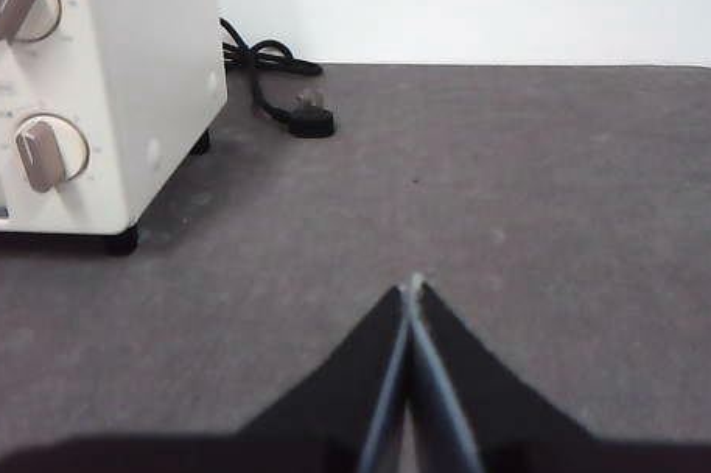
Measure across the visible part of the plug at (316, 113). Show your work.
Physical span ≈ 3.5 cm
Opposite edges: (290, 113), (332, 113)
Span in the image = 332 - 290 = 42 px
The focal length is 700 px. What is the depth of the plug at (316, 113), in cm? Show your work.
Distance = focal length * physical span / span in the image = 700 * 3.5 / 42 = 58.3 cm
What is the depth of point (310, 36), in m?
0.755
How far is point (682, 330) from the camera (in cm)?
36.5
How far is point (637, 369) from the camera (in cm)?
33.8
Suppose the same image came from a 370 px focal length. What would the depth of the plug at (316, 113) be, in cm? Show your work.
Distance = focal length * physical span / span in the image = 370 * 3.5 / 42 = 30.8 cm
